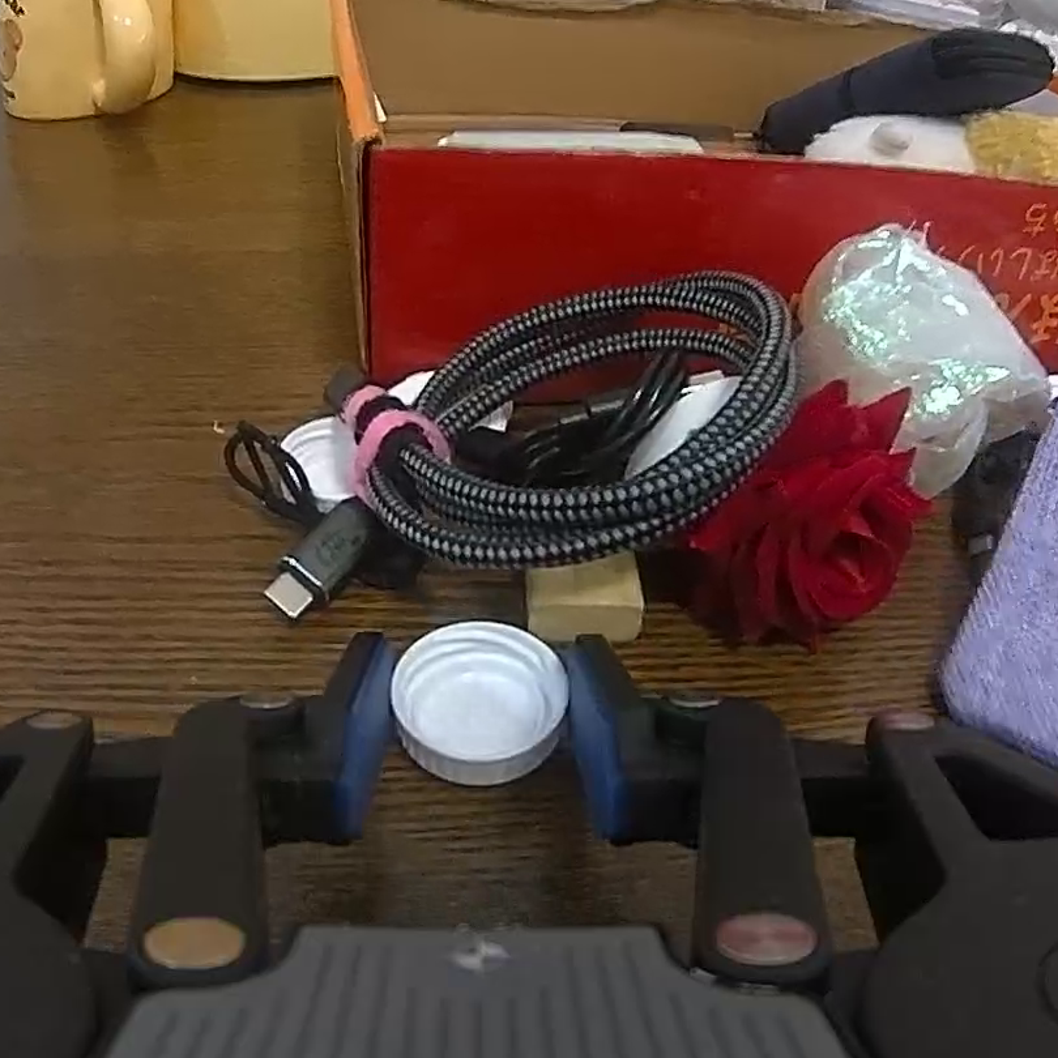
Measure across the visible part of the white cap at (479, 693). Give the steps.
True size ≈ 2.7 cm
Edge pixels: (479, 622), (479, 785)
Size in the image = 785 − 622 = 163 px
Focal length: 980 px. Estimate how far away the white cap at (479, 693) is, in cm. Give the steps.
Depth = focal length × true size / size in the image = 980 × 2.7 / 163 = 16.2 cm
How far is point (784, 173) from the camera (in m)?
0.22
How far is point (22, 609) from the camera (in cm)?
18.7
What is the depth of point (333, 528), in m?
0.19
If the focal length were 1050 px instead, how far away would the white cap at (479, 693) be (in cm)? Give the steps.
Depth = focal length × true size / size in the image = 1050 × 2.7 / 163 = 17.4 cm
